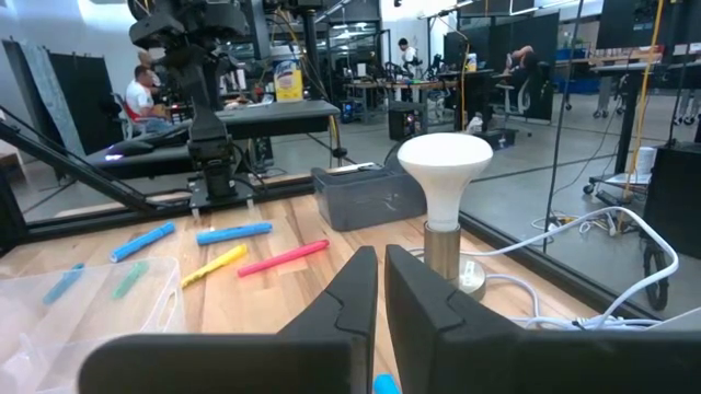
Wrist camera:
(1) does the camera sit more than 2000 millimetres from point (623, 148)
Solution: yes
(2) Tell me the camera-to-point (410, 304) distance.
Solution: 75 millimetres
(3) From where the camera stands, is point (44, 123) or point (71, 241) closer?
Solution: point (71, 241)
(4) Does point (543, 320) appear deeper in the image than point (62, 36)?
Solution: no
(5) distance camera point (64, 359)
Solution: 347 millimetres
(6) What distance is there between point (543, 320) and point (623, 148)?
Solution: 3225 millimetres
